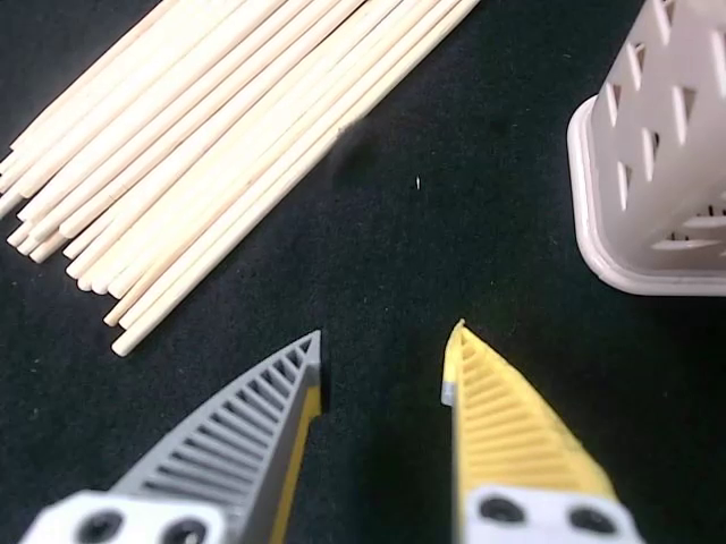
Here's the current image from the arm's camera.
(1) distance camera the chopsticks at pixel 204,149
A rough figure will do.
Solution: roughly 19 centimetres
(2) What's the distance between the chopsticks at pixel 204,149 and the spot at pixel 507,453? A rough figure will do.
Solution: roughly 15 centimetres
(3) Which is at less depth: the spot at pixel 507,453 or the spot at pixel 442,340?
Solution: the spot at pixel 507,453
(4) How far away from the viewer does the spot at pixel 59,252 sit? A rough figure will do.
Solution: roughly 18 centimetres
